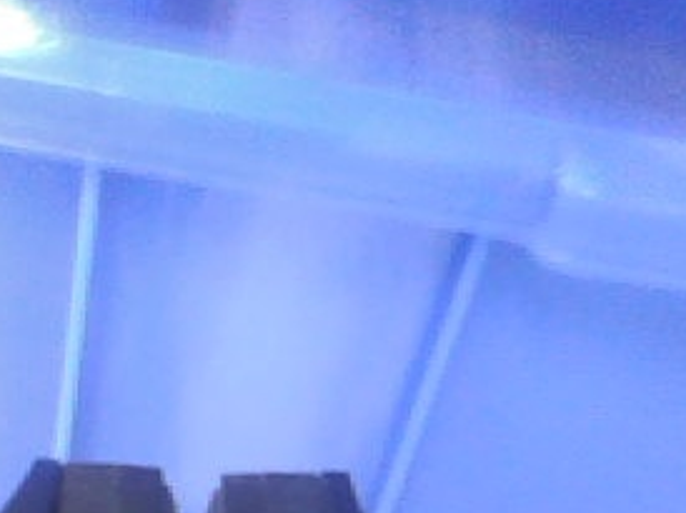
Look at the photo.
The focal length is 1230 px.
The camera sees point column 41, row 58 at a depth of 7.2 inches.
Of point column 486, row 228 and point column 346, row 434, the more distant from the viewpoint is point column 346, row 434.
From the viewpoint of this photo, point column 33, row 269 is 8.5 inches away.
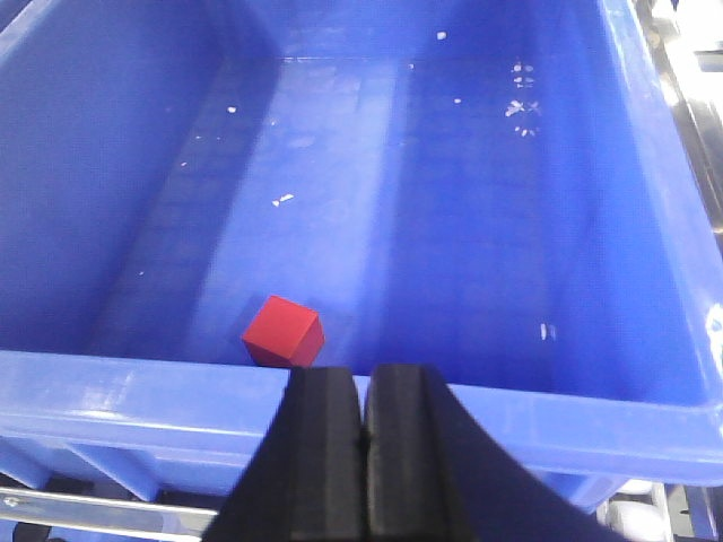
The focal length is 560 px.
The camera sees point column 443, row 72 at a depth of 22.0 inches.
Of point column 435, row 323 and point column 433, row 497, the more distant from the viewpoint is point column 435, row 323.
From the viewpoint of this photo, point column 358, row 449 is 3.3 inches away.
